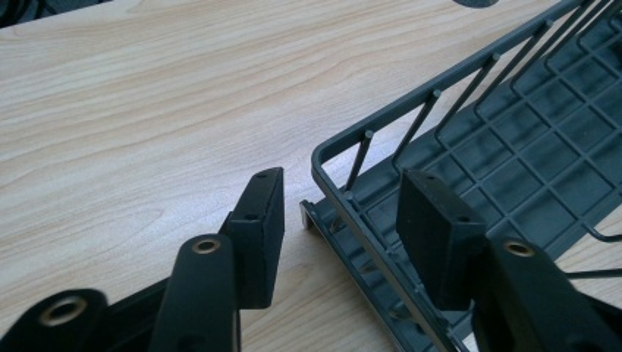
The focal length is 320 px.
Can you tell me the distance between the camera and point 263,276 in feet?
0.26

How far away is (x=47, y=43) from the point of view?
22.4 centimetres

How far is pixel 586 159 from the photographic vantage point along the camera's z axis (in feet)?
0.62

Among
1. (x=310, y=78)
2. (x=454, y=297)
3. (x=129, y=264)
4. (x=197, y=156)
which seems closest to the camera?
(x=454, y=297)

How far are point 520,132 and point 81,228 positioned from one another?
0.901 feet

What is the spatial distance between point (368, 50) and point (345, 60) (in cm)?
2.0

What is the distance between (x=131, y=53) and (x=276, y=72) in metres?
0.10

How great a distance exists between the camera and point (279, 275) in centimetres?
17.4

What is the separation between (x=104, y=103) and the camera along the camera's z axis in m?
0.21

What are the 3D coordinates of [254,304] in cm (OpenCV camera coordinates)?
(-1.5, 3.3, 8.2)

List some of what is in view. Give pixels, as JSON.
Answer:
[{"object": "upright wires", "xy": [411, 128]}]

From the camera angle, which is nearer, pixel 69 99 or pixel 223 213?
pixel 223 213

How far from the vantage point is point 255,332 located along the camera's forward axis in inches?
6.47

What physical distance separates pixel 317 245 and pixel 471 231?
0.383 ft

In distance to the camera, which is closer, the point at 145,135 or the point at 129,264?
the point at 129,264

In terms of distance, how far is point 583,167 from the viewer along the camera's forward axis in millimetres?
199

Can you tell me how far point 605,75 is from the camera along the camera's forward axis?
8.75 inches

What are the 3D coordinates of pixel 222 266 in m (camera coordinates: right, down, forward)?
(-0.018, 0.018, 0.065)
